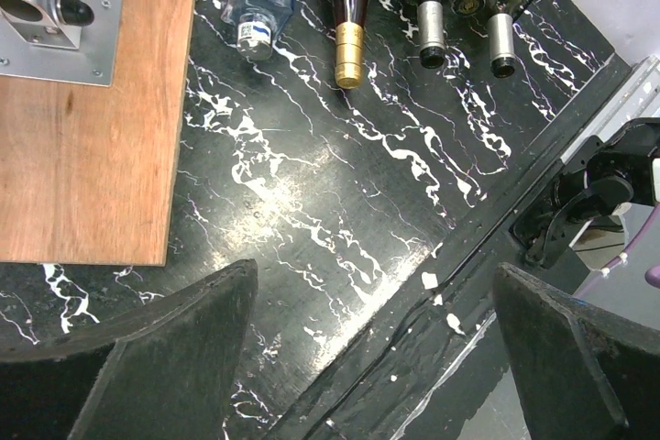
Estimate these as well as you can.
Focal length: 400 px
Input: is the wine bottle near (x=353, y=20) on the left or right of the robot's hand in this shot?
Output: left
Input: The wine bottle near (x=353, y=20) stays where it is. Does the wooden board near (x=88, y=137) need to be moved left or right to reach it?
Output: right
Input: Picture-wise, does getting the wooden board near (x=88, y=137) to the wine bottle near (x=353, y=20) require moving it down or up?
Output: up
